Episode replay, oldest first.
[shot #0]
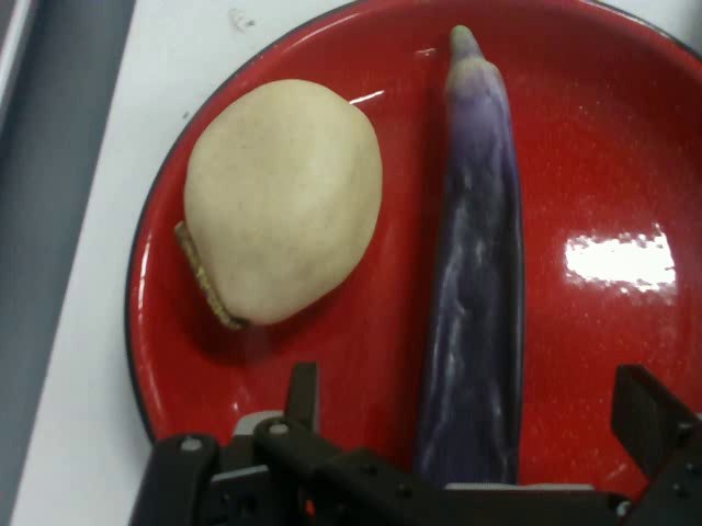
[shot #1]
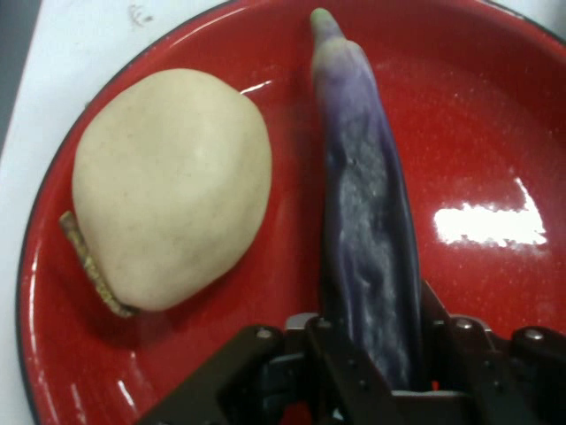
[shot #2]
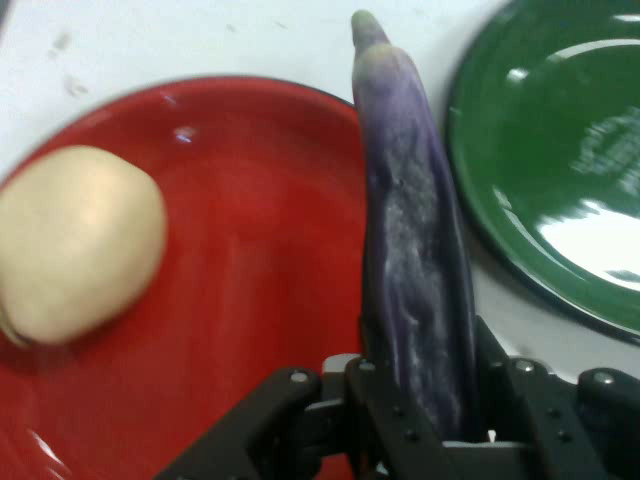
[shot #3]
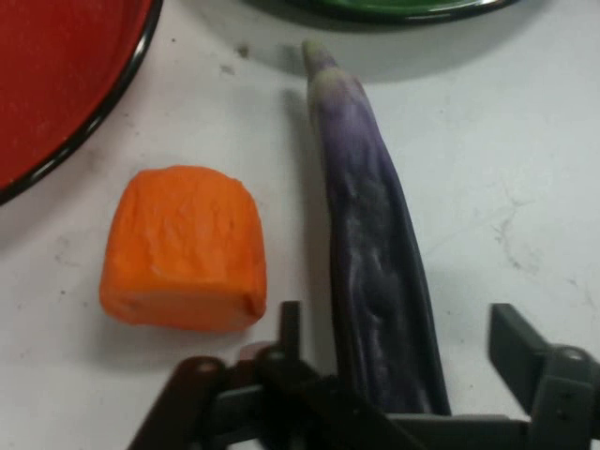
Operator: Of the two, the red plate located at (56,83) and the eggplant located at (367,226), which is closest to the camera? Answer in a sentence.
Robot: The nearer one is the eggplant.
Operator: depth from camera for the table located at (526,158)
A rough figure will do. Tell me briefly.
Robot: 25 centimeters, roughly.
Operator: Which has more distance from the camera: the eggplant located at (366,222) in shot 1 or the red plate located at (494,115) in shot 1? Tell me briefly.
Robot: Probably the red plate.
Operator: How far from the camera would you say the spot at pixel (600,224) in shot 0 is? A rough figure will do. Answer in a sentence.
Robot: The camera is 27 centimeters from the spot at pixel (600,224) in shot 0.
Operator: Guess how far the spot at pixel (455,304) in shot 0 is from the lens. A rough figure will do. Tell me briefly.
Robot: About 23 centimeters.
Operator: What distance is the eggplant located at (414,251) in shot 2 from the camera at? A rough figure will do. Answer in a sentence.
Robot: It's about 17 centimeters away.
